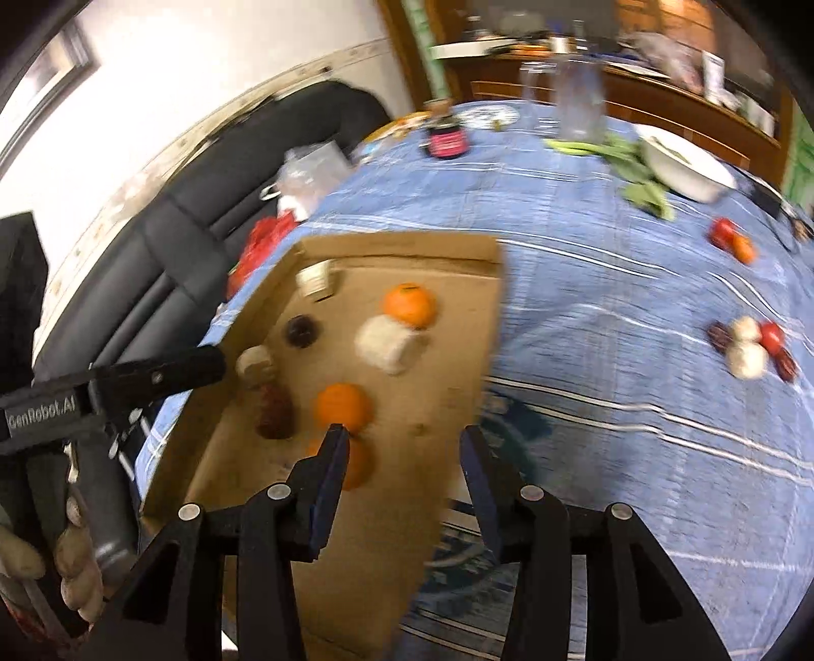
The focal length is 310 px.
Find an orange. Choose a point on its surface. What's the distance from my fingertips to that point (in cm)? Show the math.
Where the fingertips would meet: pixel (405, 436), depth ≈ 12.9 cm
Orange: pixel (411, 304), depth ≈ 21.3 cm
Ahead = object depth - fingertip depth = 21.3 - 12.9 = 8.4 cm
Right of the fingertips ≈ 0.5 cm
Down from the fingertips ≈ -6.8 cm
Distance = sqrt(ahead^2 + right^2 + down^2) = sqrt(8.4^2 + 0.5^2 + (-6.8)^2) = 10.8 cm
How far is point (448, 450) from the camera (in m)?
0.18
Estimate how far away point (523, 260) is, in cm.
24.5
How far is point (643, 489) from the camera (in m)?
0.13
